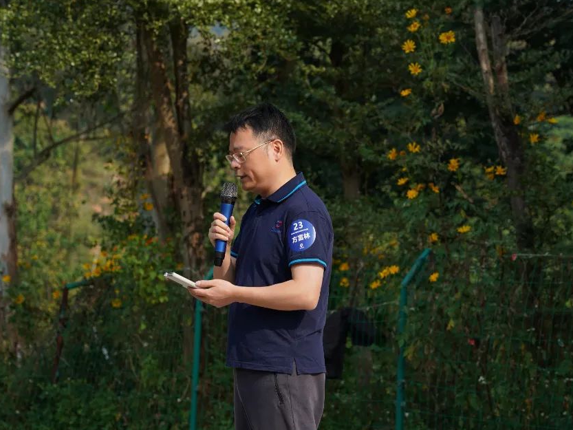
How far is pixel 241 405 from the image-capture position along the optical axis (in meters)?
3.80

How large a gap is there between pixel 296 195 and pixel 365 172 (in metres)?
7.52

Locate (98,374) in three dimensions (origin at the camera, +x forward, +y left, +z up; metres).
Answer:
(8.41, 1.57, -1.33)

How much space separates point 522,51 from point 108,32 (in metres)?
3.81

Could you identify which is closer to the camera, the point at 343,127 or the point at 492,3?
the point at 492,3

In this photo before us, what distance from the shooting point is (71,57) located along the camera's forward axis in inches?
352

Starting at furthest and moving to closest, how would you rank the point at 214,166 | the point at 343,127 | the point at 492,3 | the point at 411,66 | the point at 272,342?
1. the point at 214,166
2. the point at 343,127
3. the point at 492,3
4. the point at 411,66
5. the point at 272,342

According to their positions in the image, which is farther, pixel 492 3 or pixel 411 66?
pixel 492 3

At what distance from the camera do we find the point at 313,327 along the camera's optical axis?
3767 millimetres

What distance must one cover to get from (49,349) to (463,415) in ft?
13.5

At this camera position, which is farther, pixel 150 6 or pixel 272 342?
pixel 150 6

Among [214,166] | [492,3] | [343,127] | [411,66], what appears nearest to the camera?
[411,66]

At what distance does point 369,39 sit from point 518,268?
4.53 meters

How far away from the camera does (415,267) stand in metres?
6.43

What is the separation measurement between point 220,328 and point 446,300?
6.14 feet

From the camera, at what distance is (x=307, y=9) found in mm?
9897

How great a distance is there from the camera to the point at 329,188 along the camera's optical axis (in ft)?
37.6

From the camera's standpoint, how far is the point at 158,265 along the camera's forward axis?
816cm

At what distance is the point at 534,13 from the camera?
8.63 m

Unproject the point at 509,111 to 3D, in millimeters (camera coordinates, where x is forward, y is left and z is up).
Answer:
(6874, -1494, 697)

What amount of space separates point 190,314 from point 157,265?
70 centimetres

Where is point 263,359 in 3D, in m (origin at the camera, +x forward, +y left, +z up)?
(3.68, 0.08, -0.52)

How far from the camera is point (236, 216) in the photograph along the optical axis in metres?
15.8
